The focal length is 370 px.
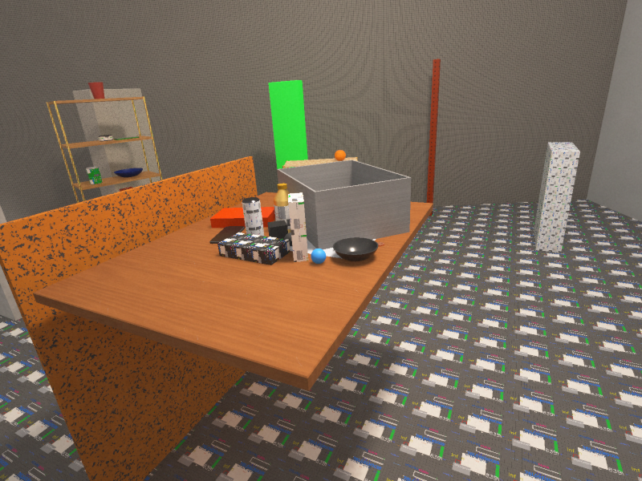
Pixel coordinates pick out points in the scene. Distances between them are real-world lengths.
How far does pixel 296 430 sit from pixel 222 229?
2.934 ft

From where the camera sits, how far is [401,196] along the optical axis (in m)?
1.092

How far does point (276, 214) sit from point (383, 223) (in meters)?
0.339

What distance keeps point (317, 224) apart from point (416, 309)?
4.932 ft

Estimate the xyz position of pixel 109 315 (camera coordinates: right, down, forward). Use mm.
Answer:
(-450, 160, 790)

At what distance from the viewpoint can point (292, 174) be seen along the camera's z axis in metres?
1.362

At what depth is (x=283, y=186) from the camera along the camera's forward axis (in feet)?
3.797

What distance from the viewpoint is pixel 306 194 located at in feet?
3.494

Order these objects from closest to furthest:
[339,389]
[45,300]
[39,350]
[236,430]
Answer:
[45,300] → [39,350] → [236,430] → [339,389]

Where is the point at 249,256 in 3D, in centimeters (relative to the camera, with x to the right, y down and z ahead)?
(-19.4, 4.2, 100.3)

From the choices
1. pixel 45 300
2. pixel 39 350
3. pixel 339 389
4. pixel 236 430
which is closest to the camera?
pixel 45 300

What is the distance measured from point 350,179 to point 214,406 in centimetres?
117.5

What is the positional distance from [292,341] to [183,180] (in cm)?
93.3

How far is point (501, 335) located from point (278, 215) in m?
1.525

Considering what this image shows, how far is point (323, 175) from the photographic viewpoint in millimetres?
1406

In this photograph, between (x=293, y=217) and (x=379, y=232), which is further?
(x=379, y=232)

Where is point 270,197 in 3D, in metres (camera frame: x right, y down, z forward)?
(-0.226, -0.191, 1.648)

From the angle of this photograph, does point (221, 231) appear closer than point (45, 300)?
No

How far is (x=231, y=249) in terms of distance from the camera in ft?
3.365

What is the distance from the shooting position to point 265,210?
4.381 feet

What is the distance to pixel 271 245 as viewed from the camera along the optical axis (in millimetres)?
1002

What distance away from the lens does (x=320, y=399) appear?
5.490 ft

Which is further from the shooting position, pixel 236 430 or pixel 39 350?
pixel 236 430
